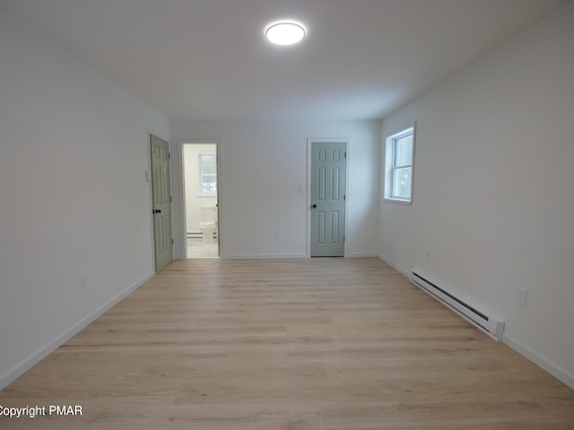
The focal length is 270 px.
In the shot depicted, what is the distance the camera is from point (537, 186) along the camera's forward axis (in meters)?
1.97

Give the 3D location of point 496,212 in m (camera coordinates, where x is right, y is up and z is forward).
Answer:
(1.78, 0.02, 2.33)

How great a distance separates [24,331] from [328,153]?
440cm

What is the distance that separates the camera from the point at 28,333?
183 cm

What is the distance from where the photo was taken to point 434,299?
3079 mm

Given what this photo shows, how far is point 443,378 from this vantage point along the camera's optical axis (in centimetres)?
181

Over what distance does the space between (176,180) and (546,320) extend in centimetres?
484

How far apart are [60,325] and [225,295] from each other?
154cm

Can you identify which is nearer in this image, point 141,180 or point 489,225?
point 489,225

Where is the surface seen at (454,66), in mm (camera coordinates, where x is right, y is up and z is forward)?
(1618, 1446, 2637)

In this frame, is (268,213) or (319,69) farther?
(268,213)

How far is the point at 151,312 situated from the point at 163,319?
25 centimetres

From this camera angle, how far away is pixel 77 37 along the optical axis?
2.01 meters

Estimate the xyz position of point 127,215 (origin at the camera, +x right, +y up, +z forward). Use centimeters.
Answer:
(-195, 0, 316)

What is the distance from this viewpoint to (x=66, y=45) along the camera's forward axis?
83.0 inches

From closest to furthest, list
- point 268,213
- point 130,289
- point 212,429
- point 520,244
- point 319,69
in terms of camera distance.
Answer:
point 212,429 → point 520,244 → point 319,69 → point 130,289 → point 268,213

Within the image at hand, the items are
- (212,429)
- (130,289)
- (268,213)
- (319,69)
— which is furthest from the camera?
(268,213)

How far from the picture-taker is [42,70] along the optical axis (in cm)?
195

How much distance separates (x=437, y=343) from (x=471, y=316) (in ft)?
1.91

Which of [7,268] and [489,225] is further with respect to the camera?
[489,225]

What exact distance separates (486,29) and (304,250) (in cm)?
375

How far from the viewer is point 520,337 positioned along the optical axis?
2.11 metres

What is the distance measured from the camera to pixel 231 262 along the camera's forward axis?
4.64 metres
